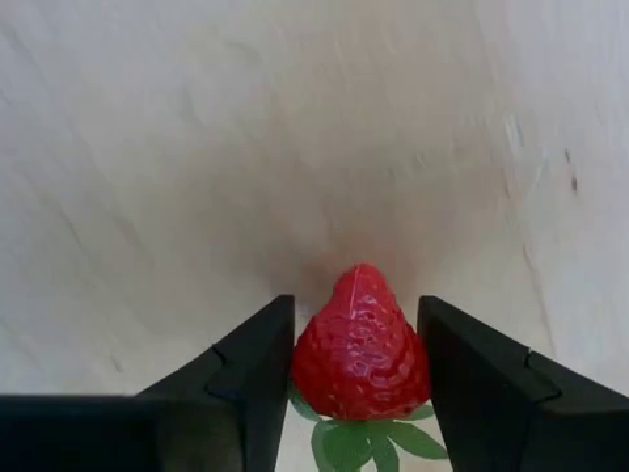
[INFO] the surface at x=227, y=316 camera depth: 0.116 m
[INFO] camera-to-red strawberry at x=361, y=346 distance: 0.085 m
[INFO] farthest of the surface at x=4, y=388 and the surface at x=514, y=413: The surface at x=4, y=388
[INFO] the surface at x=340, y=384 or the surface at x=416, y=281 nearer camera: The surface at x=340, y=384
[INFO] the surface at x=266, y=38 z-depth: 0.092 m
